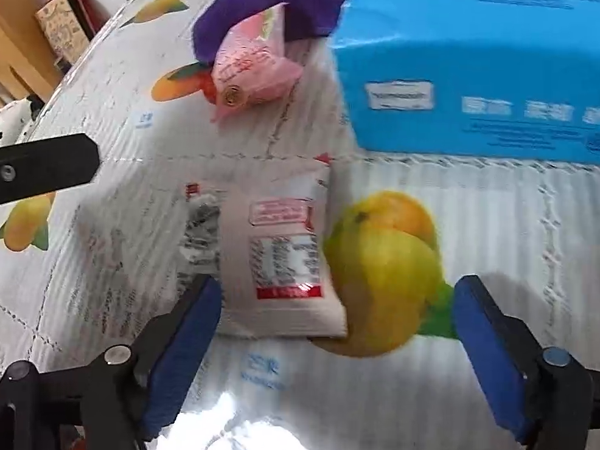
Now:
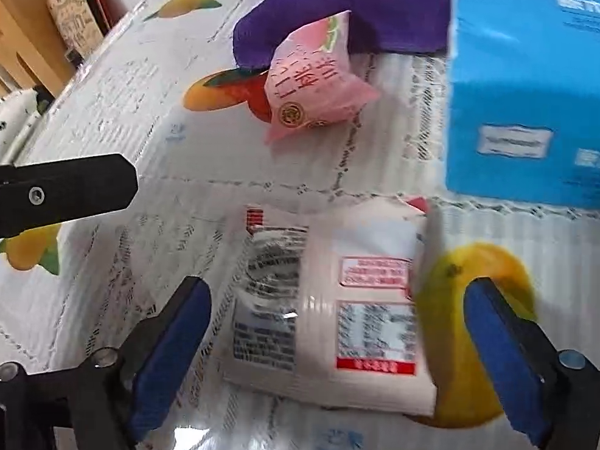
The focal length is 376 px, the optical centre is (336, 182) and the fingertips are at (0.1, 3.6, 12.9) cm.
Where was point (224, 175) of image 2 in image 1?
[180, 152]
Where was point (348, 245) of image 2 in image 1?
[261, 194]
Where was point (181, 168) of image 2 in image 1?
[147, 150]
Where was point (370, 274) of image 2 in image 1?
[275, 213]
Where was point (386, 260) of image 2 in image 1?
[288, 201]
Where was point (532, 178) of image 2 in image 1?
[430, 129]
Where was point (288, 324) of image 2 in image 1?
[216, 266]
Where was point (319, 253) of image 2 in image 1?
[238, 205]
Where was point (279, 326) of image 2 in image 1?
[209, 269]
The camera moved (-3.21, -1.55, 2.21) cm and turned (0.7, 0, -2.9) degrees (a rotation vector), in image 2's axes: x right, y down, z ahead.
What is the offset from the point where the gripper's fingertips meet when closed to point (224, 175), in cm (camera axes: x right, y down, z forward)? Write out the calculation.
Same point in image 1: (180, 152)
Lens distortion: too large to triangulate
Estimated depth ≈ 17.2 cm
Right of the camera ≈ -5.3 cm
Down from the camera ≈ -0.3 cm
From the fingertips = (right, down, depth) − fingertips = (-5.3, -0.3, 17.2) − (0.1, 3.6, 12.9) = (-5.4, -3.9, 4.3) cm
Between the fingers? no
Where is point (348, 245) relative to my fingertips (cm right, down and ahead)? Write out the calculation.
Same point in image 1: (261, 194)
Lens distortion: small
With the camera's turn undone = (261, 194) rotated by (-0.7, 0, 2.9) degrees = (260, 195)
Parallax in x = 260 − 348 = -88 px
Pixels from centre = 260 − 336 = -76 px
Depth = (focal length × move right − pixels from centre × move ahead) / parallax = (376 × (-3.21) − (-76) × 2.21) / (-88) = (-1206.96 − (-167.96)) / (-88) = -1039 / (-88) = 11.8 cm
Right of the camera = (x − centre x) × depth / focal length = (348 − 336) × 11.8 / 376 = 0.4 cm
Down from the camera = (y − centre y) × depth / focal length = (245 − 182) × 11.8 / 376 = 2.0 cm
From the fingertips = (right, down, depth) − fingertips = (0.4, 2.0, 11.8) − (0.1, 3.6, 12.9) = (0.3, -1.6, -1.1) cm
Between the fingers? no
